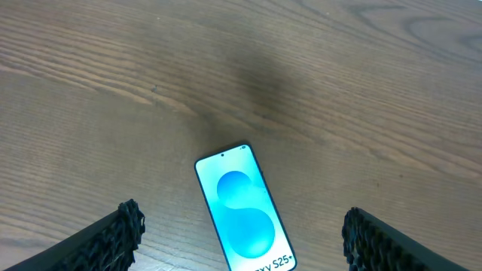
Operator check: the phone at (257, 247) left or right of TCP? Tell me briefly.
Answer: Going by the photo, right.
Give the depth of the phone relative to the camera. Measure in mm. Tell me briefly.
Answer: About 277mm.
